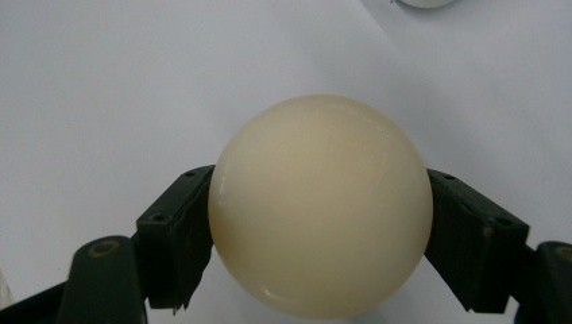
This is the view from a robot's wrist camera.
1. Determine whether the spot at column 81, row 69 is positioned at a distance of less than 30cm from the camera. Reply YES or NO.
YES
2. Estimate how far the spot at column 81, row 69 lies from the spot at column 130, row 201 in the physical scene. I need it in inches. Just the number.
3.4
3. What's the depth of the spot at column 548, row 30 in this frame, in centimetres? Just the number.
15.4
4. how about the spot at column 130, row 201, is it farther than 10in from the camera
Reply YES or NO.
NO
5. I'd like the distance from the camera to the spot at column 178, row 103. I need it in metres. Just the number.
0.166
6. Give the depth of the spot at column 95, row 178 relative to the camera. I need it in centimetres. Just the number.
16.5
